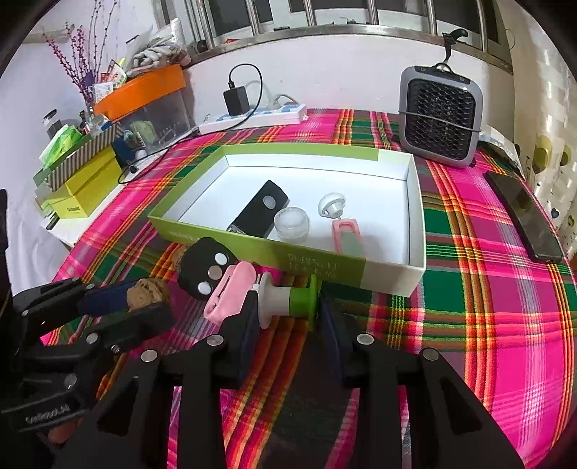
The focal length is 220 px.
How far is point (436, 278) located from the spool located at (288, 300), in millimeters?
114 millimetres or so.

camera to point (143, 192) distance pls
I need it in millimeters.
The camera is 319 millimetres from point (143, 192).

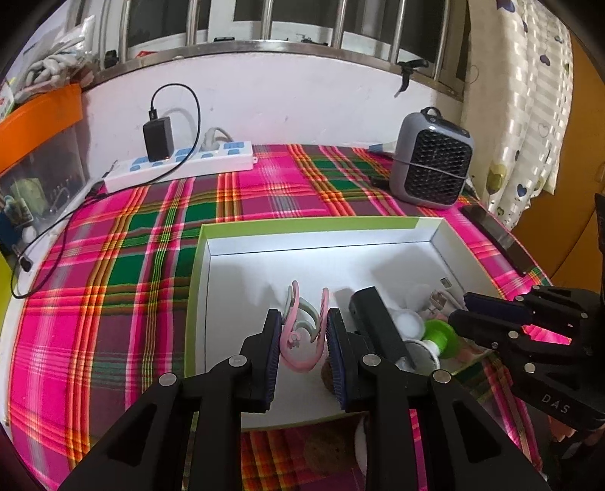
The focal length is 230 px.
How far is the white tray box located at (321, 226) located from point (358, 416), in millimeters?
148 millimetres or so.

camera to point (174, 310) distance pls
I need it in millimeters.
The camera is 155 millimetres from point (174, 310).

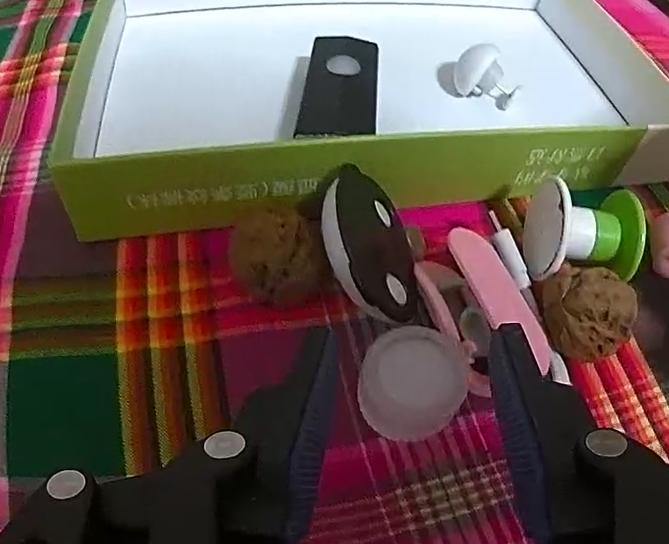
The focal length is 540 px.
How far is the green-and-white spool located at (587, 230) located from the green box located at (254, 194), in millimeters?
103 millimetres or so.

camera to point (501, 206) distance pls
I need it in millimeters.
The camera is 189 millimetres from point (501, 206).

